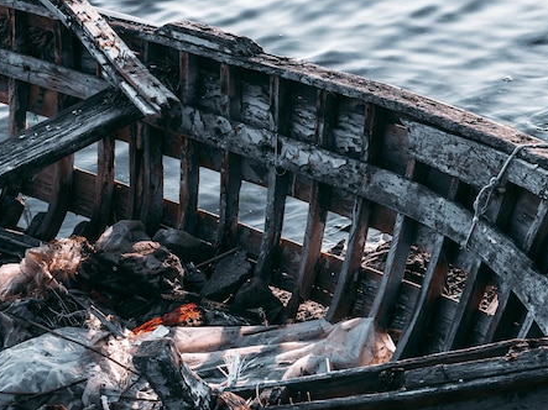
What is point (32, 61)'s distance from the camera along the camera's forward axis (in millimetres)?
7860

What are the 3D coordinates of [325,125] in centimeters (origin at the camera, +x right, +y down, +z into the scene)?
(33, -50, 642)

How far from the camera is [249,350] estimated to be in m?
5.95

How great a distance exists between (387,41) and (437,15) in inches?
49.3

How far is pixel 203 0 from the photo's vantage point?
53.3ft

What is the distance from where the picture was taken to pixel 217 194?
11418 millimetres

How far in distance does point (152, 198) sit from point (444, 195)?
2.52 metres

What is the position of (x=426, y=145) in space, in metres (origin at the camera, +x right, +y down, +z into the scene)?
(0.86, -0.34, 5.79)

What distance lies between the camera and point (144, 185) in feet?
24.8

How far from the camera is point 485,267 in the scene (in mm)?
5595

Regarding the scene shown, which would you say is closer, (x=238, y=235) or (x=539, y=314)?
(x=539, y=314)

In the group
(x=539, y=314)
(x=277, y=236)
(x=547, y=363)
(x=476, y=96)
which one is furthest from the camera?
(x=476, y=96)

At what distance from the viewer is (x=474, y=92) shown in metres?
13.3

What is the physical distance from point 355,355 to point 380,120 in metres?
1.45

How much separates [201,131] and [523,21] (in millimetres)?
9722

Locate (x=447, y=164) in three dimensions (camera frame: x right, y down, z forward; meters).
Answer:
(0.97, -0.22, 5.69)

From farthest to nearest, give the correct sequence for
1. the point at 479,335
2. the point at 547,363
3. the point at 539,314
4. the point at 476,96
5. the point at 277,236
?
the point at 476,96 → the point at 277,236 → the point at 479,335 → the point at 539,314 → the point at 547,363

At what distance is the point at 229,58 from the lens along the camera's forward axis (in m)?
6.75

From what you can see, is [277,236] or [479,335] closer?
[479,335]

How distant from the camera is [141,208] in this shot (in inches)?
299

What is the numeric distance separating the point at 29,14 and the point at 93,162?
13.5 ft

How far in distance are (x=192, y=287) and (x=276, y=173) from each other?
3.22 ft

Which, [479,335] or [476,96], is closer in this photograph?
[479,335]
